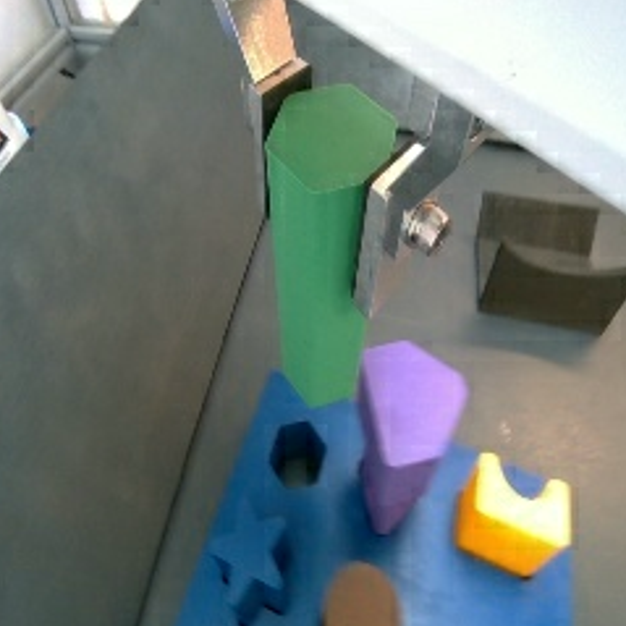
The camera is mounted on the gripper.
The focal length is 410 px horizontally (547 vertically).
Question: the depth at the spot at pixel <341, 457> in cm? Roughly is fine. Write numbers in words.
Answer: Thirty-one centimetres

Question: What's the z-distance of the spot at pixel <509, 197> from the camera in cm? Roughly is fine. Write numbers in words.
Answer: Forty-six centimetres

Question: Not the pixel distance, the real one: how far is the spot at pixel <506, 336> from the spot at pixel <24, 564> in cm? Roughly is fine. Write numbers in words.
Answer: Forty-three centimetres

